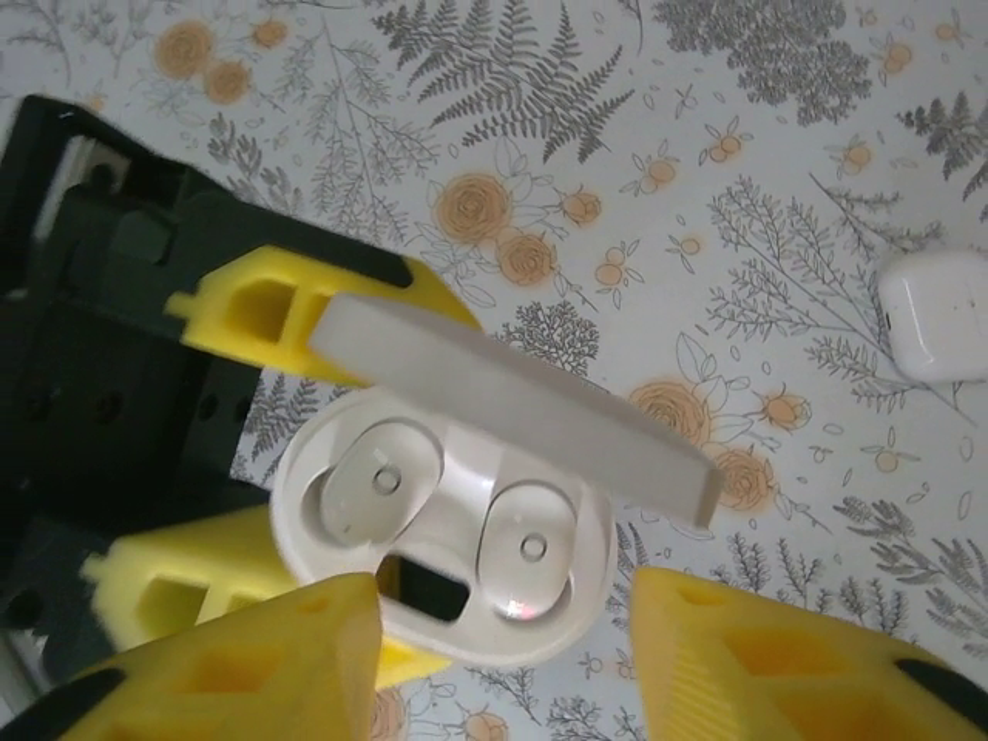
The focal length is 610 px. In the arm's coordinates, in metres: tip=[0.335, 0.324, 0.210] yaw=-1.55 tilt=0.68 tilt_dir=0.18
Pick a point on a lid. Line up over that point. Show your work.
Lid: pixel (510, 402)
Where the gripper would land: (509, 596)
Error right in the image ≈ 0.006 m
Error up in the image ≈ 0.025 m
Image right, in the arm's axes = (cos(yaw), sin(yaw)) = (cos(-1.55), sin(-1.55)) = (0.021, -1.000)
Image up, in the arm's axes = (-sin(yaw), cos(yaw)) = (1.000, 0.021)
Move = error right × image right + error up × image up = 0.006 × (0.021, -1.000) + 0.025 × (1.000, 0.021) = (0.025, -0.005) m
Target = tip + move = (0.335, 0.324) + (0.025, -0.005) = (0.360, 0.319) m
Distance to move = √(0.025² + (-0.005)²) = 0.025 m
Lined up already (within 0.02 m)? 0.025 ≥ 0.02, so no
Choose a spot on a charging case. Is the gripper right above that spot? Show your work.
Charging case: pixel (463, 646)
Where the gripper would land: (509, 596)
Error right in the image ≈ -0.008 m
Error up in the image ≈ -0.008 m
Image right, in the arm's axes = (cos(yaw), sin(yaw)) = (cos(-1.55), sin(-1.55)) = (0.021, -1.000)
Image up, in the arm's axes = (-sin(yaw), cos(yaw)) = (1.000, 0.021)
Move = error right × image right + error up × image up = -0.008 × (0.021, -1.000) + (-0.008) × (1.000, 0.021) = (-0.008, 0.008) m
Target = tip + move = (0.335, 0.324) + (-0.008, 0.008) = (0.327, 0.332) m
Distance to move = √((-0.008)² + 0.008²) = 0.011 m
Lined up (within 0.02 m)? 0.011 < 0.02, so yes
